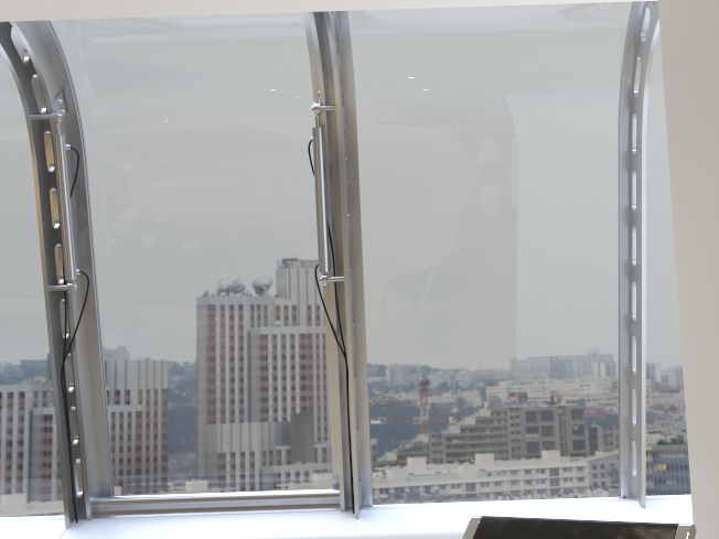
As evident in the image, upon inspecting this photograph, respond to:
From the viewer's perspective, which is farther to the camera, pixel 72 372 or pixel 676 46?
pixel 72 372

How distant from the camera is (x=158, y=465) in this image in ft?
18.3

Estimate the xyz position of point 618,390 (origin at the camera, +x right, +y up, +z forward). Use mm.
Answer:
(1441, -677, 5358)

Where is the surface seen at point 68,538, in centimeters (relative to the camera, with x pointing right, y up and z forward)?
(-151, -140, 519)

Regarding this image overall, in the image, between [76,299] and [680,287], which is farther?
[76,299]

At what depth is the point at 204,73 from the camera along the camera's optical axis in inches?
203

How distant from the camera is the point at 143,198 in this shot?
5384 millimetres

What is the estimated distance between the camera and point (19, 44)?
502 cm

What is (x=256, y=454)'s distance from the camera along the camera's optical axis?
5541 millimetres

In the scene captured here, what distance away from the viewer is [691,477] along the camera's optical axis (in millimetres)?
2728

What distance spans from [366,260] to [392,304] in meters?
0.28

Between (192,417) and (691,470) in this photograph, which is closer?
(691,470)

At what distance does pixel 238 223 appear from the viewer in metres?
5.37

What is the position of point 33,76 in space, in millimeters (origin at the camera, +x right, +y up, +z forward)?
(-1648, 979, 5118)

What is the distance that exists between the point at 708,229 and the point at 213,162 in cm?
324

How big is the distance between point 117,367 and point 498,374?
2.11 meters

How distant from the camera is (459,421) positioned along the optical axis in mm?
5440

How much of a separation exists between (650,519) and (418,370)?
1463 mm

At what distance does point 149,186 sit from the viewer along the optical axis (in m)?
5.37

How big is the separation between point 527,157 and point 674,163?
239cm

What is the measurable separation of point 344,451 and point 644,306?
5.94 ft
